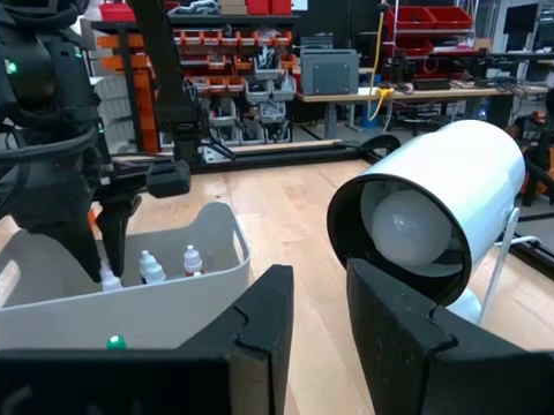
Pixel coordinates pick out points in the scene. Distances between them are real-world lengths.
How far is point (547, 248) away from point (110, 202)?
17.45 inches

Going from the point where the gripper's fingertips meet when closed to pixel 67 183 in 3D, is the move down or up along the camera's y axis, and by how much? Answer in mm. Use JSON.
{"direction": "up", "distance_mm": 35}

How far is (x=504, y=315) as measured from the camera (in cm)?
34.2

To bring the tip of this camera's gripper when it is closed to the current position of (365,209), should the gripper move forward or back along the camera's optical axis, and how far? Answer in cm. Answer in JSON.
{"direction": "forward", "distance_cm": 18.1}

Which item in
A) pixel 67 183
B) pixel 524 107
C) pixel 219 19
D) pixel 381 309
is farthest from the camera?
pixel 524 107

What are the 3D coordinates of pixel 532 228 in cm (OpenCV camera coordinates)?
(133.6, 11.1, 190.9)

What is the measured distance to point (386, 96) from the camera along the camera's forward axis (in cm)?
199.5

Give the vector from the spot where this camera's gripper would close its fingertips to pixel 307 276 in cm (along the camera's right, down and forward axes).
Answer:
(2.2, 5.8, 30.5)

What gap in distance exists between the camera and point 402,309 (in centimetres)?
7.2

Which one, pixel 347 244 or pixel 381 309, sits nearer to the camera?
pixel 381 309

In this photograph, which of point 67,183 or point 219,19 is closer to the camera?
point 67,183

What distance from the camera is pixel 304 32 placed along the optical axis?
2682 millimetres

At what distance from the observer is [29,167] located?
0.839 ft

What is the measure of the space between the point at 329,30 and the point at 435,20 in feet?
3.098

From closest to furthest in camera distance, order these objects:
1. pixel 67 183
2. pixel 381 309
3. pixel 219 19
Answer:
1. pixel 381 309
2. pixel 67 183
3. pixel 219 19

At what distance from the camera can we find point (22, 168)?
253 mm

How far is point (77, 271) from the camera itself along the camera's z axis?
38.1 centimetres

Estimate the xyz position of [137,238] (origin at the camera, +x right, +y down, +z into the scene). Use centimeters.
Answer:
(-14.0, 3.1, 37.7)

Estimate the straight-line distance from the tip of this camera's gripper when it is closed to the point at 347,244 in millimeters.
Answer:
191

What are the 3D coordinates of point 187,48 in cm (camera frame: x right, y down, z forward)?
(-42.4, -75.5, 177.3)

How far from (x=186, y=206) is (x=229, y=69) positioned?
1.381 m

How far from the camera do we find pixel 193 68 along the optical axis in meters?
1.807

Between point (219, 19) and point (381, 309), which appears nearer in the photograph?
point (381, 309)

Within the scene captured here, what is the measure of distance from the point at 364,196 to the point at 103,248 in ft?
0.822

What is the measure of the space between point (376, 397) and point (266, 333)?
0.123 ft

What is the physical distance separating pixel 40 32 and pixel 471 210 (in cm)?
29.9

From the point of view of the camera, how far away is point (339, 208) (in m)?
0.275
